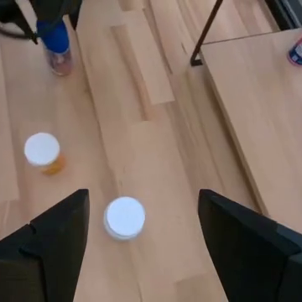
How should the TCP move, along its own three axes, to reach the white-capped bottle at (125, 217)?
left: 6 mm / down: 119 mm / forward: 164 mm
